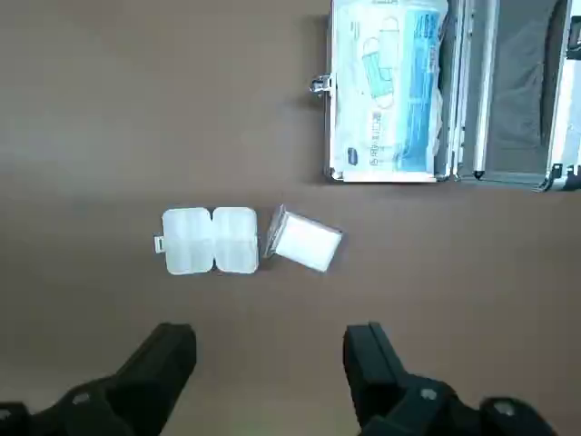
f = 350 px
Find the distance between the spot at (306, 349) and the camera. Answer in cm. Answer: 62.8 centimetres
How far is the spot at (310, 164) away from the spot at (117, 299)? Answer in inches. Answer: 16.2 inches
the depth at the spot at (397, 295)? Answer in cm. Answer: 61.0 centimetres
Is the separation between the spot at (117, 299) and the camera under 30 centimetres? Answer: No
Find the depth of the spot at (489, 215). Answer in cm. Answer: 58.6 centimetres
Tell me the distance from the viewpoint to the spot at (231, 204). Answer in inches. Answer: 23.2 inches
